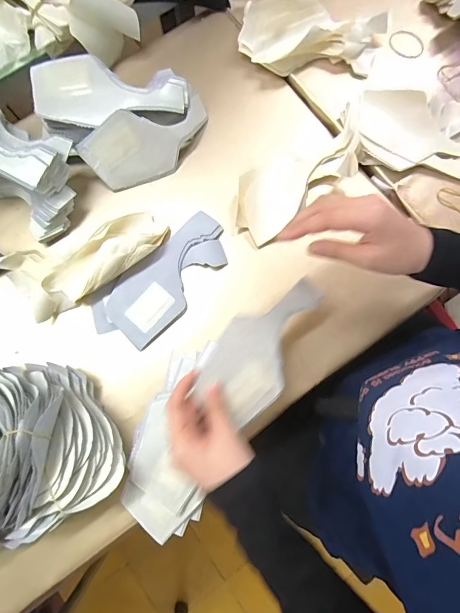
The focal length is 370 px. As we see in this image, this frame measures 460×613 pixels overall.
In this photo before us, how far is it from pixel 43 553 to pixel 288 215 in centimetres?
47.9

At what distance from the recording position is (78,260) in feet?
1.460

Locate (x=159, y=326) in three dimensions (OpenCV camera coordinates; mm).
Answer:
(-85, 24, 442)

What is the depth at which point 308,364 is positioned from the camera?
0.443 m

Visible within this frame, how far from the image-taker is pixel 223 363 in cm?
36.5

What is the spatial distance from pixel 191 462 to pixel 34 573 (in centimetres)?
24.1

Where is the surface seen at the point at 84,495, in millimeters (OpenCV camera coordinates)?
(-149, 193, 374)

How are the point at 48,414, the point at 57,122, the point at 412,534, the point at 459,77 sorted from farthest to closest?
the point at 459,77, the point at 57,122, the point at 48,414, the point at 412,534

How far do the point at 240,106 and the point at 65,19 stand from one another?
0.796 feet

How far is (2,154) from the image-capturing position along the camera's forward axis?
0.405 meters

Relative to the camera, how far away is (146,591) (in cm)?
99.4

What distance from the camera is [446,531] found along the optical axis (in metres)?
0.200

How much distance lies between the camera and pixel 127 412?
0.429 metres

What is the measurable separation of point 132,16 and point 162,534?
0.634 meters

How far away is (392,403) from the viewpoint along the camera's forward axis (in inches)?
12.30

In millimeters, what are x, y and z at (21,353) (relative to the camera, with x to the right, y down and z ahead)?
(-253, 57, 443)

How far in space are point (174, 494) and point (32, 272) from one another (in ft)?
1.013

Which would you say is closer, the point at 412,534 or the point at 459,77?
the point at 412,534

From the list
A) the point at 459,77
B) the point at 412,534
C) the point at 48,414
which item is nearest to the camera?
the point at 412,534

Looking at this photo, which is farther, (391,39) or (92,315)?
(391,39)

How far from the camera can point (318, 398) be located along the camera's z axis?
481 millimetres

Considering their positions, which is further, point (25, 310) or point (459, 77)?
point (459, 77)

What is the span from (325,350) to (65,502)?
32.8cm
